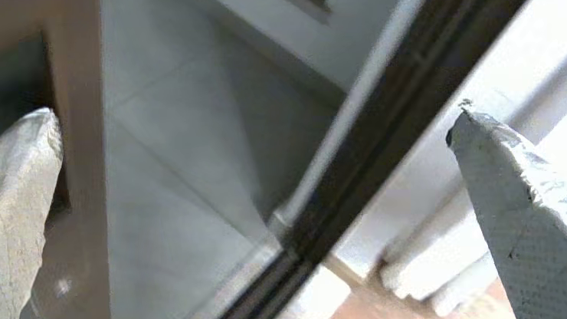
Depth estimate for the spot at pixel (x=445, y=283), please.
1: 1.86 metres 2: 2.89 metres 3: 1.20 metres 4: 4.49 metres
3
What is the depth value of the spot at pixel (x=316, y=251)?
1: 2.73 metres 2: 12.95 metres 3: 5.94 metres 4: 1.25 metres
4
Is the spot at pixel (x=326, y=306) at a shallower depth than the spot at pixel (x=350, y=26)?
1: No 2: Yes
2
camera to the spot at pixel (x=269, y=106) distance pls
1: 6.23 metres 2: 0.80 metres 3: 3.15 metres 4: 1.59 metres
4
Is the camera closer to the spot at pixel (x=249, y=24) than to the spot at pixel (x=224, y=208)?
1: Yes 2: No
2
